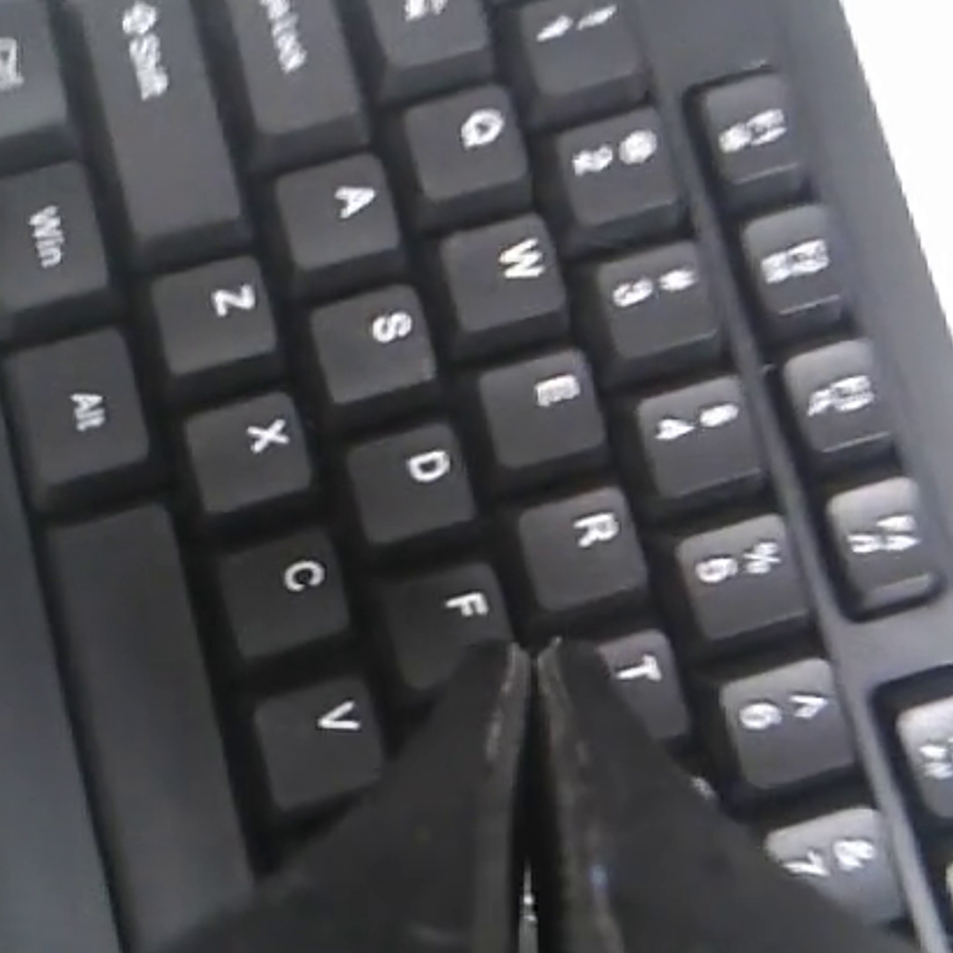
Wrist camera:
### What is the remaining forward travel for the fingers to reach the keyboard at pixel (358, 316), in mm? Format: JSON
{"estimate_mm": 48}

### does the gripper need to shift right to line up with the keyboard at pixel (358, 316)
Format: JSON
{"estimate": false}

